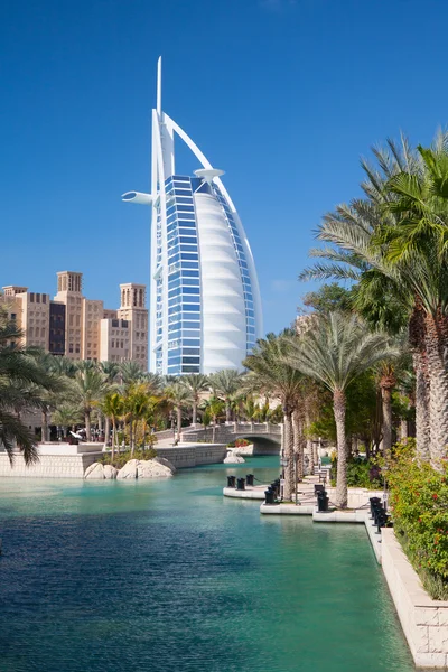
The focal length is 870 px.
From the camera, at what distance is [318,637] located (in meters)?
13.2

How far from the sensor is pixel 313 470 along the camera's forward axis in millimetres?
44219

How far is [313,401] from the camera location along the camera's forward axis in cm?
3750

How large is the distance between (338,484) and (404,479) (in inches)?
518

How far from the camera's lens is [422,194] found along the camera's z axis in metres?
16.5

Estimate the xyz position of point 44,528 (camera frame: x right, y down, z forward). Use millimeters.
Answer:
(-5506, 5883, 26516)

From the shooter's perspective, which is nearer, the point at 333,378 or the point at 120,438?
the point at 333,378

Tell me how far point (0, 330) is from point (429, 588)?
42.5ft

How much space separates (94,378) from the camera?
194 feet

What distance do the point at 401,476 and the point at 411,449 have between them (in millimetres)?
4862

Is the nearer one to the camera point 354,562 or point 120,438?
point 354,562

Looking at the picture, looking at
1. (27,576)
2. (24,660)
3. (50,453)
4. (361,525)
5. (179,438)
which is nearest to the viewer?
(24,660)

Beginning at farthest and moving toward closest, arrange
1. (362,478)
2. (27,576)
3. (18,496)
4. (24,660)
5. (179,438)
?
(179,438) → (18,496) → (362,478) → (27,576) → (24,660)

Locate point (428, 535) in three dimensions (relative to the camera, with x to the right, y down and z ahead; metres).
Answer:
(2.73, 2.67, 11.55)

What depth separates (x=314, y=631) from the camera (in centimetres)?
1359

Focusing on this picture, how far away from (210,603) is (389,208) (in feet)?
26.5

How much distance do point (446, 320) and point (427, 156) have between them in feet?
10.8

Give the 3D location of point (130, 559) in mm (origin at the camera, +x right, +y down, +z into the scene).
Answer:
(-2218, 5299, 20531)

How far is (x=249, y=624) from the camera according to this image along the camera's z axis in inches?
555

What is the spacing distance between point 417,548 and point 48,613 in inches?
258

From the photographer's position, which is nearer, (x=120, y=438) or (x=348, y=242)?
(x=348, y=242)

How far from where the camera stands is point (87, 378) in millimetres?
58875

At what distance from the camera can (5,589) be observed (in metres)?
17.0
